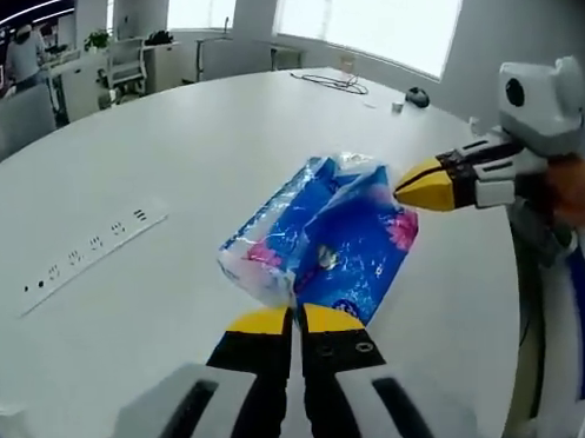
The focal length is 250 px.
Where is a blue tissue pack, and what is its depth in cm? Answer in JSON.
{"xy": [327, 243], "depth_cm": 15.3}
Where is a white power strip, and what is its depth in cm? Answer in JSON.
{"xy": [137, 219], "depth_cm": 30.8}
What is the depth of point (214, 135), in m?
0.53
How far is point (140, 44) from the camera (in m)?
2.04
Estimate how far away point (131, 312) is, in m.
0.20
